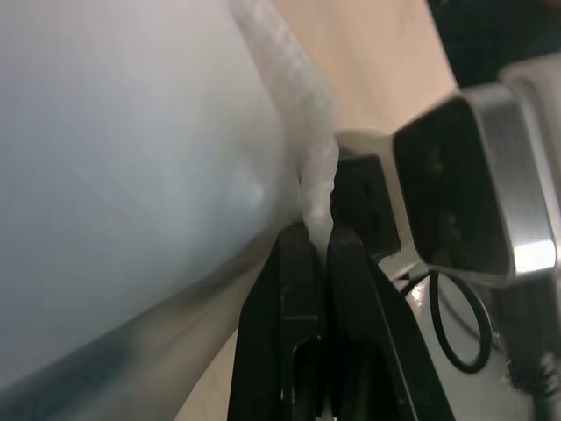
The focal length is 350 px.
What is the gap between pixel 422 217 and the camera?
8.9cm

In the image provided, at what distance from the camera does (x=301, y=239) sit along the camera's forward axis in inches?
3.01

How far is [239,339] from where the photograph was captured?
60 millimetres

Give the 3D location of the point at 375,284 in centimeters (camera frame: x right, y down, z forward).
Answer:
(1.9, 1.4, 6.7)

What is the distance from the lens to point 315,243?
0.081m

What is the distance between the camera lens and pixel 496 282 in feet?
0.247

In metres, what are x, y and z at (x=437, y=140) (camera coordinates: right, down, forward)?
(0.037, -0.017, 0.080)

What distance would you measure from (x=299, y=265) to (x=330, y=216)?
0.072 feet

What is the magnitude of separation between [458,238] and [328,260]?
0.032m

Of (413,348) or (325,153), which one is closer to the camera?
(413,348)

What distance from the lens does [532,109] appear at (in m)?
0.066

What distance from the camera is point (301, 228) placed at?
8.0cm

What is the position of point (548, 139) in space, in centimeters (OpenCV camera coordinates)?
(5.1, -1.4, 6.5)

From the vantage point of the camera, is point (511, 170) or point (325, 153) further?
point (325, 153)

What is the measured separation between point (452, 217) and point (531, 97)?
0.092 feet

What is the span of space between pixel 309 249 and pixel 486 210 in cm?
3.7

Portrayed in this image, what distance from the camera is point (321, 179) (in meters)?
0.086

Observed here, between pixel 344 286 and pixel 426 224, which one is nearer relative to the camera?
pixel 344 286

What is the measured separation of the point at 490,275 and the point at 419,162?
0.031 meters

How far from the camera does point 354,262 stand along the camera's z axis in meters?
0.071
